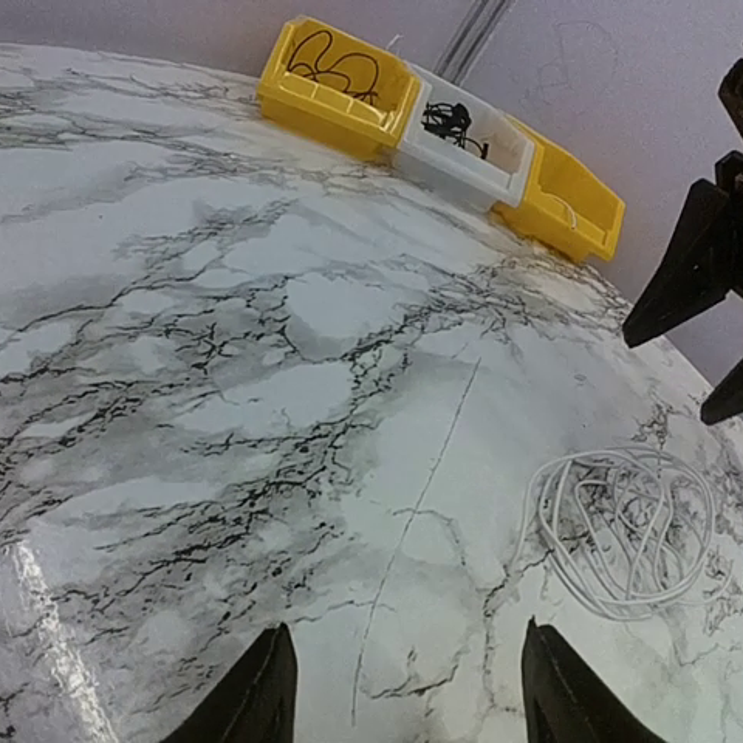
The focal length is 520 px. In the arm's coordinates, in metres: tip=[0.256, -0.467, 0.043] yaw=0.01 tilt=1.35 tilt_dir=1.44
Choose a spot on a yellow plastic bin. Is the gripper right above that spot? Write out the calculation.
Yellow plastic bin: at (321, 92)
Where the gripper would land: (342, 693)
Offset right in the picture ≈ -0.077 m
Offset up in the picture ≈ 0.384 m
Picture right, in the arm's axes = (cos(yaw), sin(yaw)) = (cos(0.01), sin(0.01)) = (1.000, 0.010)
Picture up, in the arm's axes = (-sin(yaw), cos(yaw)) = (-0.010, 1.000)
Move = offset right × picture right + offset up × picture up = -0.077 × (1.000, 0.010) + 0.384 × (-0.010, 1.000) = (-0.081, 0.383) m
Goal = tip + move = (0.256, -0.467) + (-0.081, 0.383) = (0.175, -0.084) m
Length of the move = √((-0.081)² + 0.383²) = 0.391 m
Lined up (within 0.02 m)? 0.391 ≥ 0.02, so no
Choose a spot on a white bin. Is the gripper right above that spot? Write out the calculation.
White bin: at (427, 158)
Where the gripper would land: (342, 693)
Offset right in the picture ≈ 0.024 m
Offset up in the picture ≈ 0.385 m
Picture right, in the arm's axes = (cos(yaw), sin(yaw)) = (cos(0.01), sin(0.01)) = (1.000, 0.010)
Picture up, in the arm's axes = (-sin(yaw), cos(yaw)) = (-0.010, 1.000)
Move = offset right × picture right + offset up × picture up = 0.024 × (1.000, 0.010) + 0.385 × (-0.010, 1.000) = (0.020, 0.385) m
Goal = tip + move = (0.256, -0.467) + (0.020, 0.385) = (0.276, -0.082) m
Length of the move = √(0.020² + 0.385²) = 0.386 m
Lined up (within 0.02 m)? 0.386 ≥ 0.02, so no
